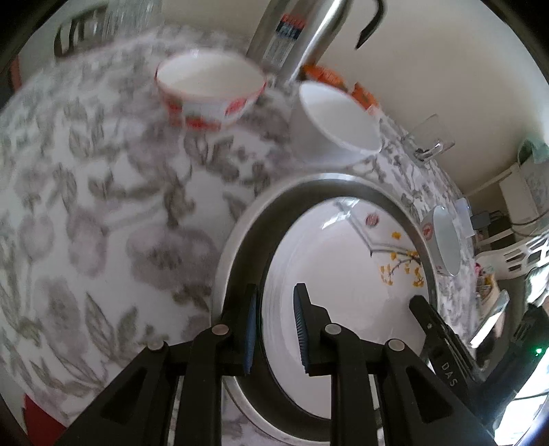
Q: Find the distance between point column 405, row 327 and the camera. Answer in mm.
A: 164 mm
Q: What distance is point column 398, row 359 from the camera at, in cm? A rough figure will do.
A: 6 cm
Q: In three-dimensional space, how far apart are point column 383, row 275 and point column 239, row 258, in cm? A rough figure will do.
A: 15 cm
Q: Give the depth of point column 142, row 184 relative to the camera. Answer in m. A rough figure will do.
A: 0.16 m
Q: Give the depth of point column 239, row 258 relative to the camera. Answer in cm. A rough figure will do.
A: 12 cm
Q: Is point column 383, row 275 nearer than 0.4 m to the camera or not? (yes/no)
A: yes
